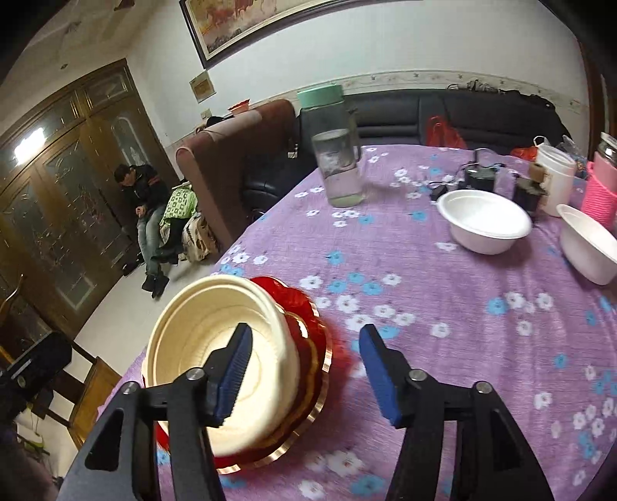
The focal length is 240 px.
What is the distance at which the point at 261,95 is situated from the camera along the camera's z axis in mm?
1599

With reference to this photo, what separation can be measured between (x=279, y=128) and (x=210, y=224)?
831mm

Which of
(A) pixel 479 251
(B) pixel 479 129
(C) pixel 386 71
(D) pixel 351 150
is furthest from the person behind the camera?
(C) pixel 386 71

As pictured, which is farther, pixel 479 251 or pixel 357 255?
pixel 357 255

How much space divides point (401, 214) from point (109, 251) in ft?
10.21

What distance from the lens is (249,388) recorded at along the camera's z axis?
177mm

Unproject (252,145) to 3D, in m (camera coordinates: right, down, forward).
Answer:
(-0.329, -0.746, 1.309)

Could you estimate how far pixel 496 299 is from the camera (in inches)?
7.49

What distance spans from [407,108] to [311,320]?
1.40m

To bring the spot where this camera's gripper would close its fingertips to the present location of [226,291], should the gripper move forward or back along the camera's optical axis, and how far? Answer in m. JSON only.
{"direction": "forward", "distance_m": 0.060}

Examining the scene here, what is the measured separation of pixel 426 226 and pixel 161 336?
35.1 centimetres

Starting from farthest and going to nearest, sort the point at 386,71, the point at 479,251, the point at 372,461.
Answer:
the point at 386,71, the point at 479,251, the point at 372,461

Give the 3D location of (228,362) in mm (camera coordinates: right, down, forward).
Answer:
(-30, 38, 84)

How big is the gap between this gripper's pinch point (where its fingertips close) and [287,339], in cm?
2.1

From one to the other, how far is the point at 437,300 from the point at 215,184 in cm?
126.3

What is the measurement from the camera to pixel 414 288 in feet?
0.79

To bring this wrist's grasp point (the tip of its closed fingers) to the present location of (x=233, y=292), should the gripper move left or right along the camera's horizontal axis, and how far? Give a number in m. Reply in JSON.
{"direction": "left", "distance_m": 0.060}

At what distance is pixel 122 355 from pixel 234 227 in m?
1.36

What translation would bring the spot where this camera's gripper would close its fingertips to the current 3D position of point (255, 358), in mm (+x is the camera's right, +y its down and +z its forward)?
(-44, 43, 61)

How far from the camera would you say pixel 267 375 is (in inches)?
6.97

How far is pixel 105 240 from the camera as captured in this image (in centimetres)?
208.9

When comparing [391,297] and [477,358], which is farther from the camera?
[391,297]

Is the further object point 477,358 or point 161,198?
point 161,198

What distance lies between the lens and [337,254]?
1.031ft

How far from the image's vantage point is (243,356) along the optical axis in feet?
0.33

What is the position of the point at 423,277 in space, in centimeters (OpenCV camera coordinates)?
(13.5, 1.3, 24.6)

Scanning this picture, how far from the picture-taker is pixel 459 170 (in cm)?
38.1
